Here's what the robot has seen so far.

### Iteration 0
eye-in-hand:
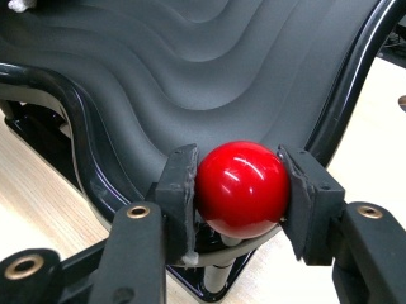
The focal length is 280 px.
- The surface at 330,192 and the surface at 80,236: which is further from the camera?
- The surface at 80,236.

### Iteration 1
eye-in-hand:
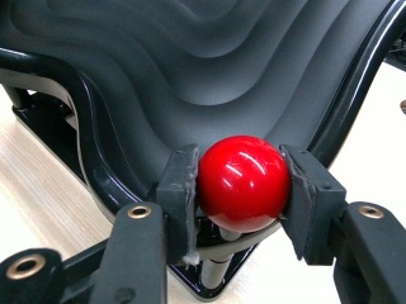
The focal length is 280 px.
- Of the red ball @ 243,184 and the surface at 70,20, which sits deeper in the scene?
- The surface at 70,20.
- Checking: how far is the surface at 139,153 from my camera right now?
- ~138 mm.

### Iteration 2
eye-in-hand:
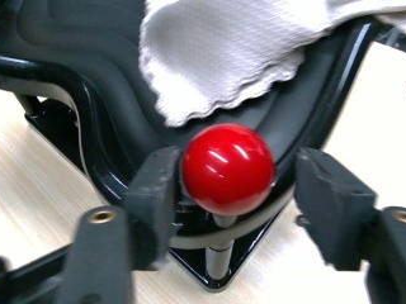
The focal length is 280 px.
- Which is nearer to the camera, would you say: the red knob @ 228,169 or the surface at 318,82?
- The red knob @ 228,169.
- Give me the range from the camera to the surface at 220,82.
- ~153 mm.
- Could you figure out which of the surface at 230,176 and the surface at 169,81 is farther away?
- The surface at 169,81.

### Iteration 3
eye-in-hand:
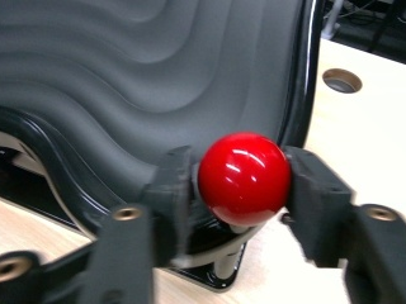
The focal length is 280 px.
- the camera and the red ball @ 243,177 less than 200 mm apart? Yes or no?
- Yes.
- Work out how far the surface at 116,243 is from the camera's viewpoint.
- ~63 mm.
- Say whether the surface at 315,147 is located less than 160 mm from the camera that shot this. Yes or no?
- No.
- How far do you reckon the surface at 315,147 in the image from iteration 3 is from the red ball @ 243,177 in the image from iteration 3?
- ~220 mm.
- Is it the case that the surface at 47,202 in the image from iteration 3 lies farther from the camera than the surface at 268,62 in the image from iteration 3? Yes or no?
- Yes.
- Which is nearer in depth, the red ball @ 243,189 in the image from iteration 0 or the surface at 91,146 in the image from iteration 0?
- The red ball @ 243,189 in the image from iteration 0.
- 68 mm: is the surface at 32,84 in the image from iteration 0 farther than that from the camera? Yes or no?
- Yes.
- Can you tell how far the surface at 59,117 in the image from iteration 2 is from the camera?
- ~283 mm.
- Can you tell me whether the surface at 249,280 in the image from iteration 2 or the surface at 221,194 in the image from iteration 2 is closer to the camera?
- The surface at 221,194 in the image from iteration 2.
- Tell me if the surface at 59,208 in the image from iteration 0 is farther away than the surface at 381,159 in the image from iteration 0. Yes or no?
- No.
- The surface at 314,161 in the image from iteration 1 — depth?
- ~89 mm.
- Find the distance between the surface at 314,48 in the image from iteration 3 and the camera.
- ~158 mm.
